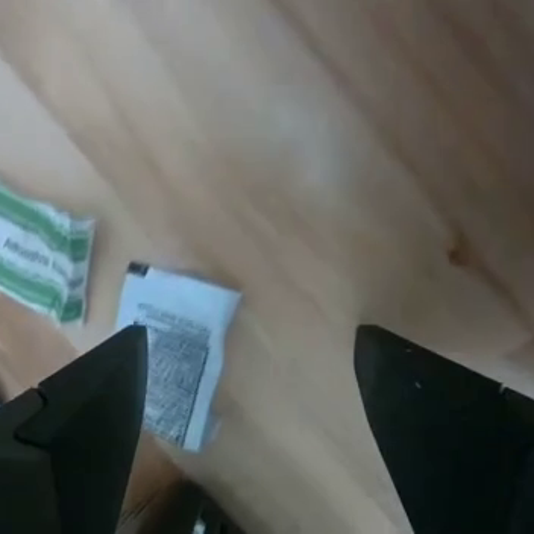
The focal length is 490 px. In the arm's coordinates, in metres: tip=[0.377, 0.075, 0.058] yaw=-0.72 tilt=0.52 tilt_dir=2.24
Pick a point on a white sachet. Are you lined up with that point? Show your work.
White sachet: at (176, 354)
Spot straight below the gripper: (273, 335)
Offset right in the image ≈ -0.020 m
Offset up in the image ≈ -0.004 m
Image right, in the arm's axes = (cos(yaw), sin(yaw)) = (cos(-0.72), sin(-0.72)) = (0.752, -0.659)
Image up, in the arm's axes = (-sin(yaw), cos(yaw)) = (0.659, 0.752)
Move = offset right · image right + offset up · image up = -0.020 · (0.752, -0.659) + (-0.004) · (0.659, 0.752) = (-0.018, 0.010) m
New position = tip + move = (0.377, 0.075) + (-0.018, 0.010) = (0.359, 0.085) m
Length of the move = √((-0.018)² + 0.010²) = 0.021 m
Lined up (within 0.02 m)? 0.021 ≥ 0.02, so no
